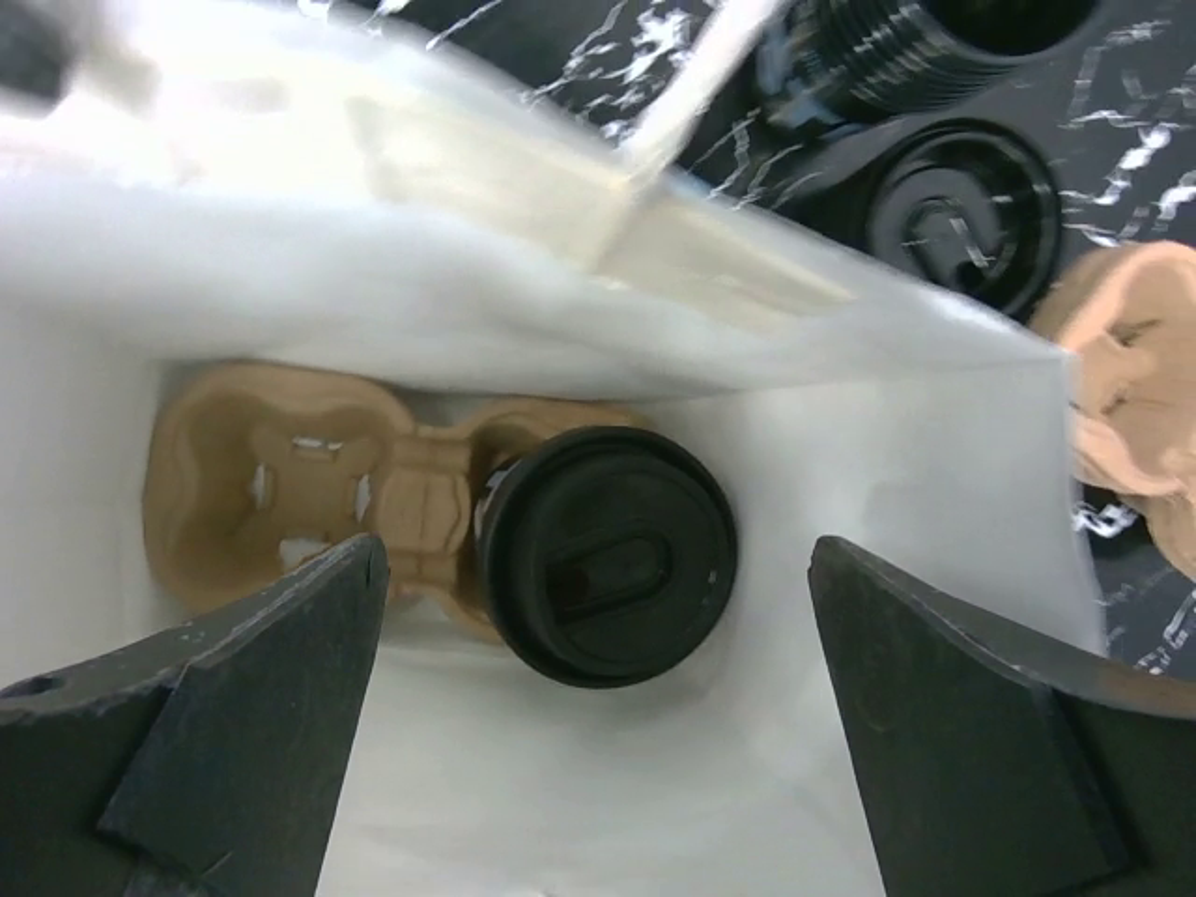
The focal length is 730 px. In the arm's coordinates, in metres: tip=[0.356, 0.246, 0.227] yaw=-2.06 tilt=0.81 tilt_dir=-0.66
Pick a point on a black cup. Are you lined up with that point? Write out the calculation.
Black cup: pixel (841, 64)
Spot straight below the gripper: (557, 502)
Error right in the image ≈ 0.109 m
Error up in the image ≈ 0.152 m
Image right, in the arm's axes = (cos(yaw), sin(yaw)) = (cos(-2.06), sin(-2.06)) = (-0.470, -0.883)
Image up, in the arm's axes = (-sin(yaw), cos(yaw)) = (0.883, -0.470)
Move = error right × image right + error up × image up = 0.109 × (-0.470, -0.883) + 0.152 × (0.883, -0.470) = (0.083, -0.168) m
New position = tip + move = (0.356, 0.246) + (0.083, -0.168) = (0.439, 0.078) m
Length of the move = √(0.083² + (-0.168)²) = 0.187 m
Lined up (within 0.02 m)? 0.187 ≥ 0.02, so no
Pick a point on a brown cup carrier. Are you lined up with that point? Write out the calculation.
Brown cup carrier: pixel (296, 458)
Spot straight below the gripper: (557, 502)
Error right in the image ≈ -0.090 m
Error up in the image ≈ 0.009 m
Image right, in the arm's axes = (cos(yaw), sin(yaw)) = (cos(-2.06), sin(-2.06)) = (-0.470, -0.883)
Image up, in the arm's axes = (-sin(yaw), cos(yaw)) = (0.883, -0.470)
Move = error right × image right + error up × image up = -0.090 × (-0.470, -0.883) + 0.009 × (0.883, -0.470) = (0.050, 0.075) m
New position = tip + move = (0.356, 0.246) + (0.050, 0.075) = (0.406, 0.321) m
Length of the move = √(0.050² + 0.075²) = 0.090 m
Lined up (within 0.02 m)? 0.090 ≥ 0.02, so no
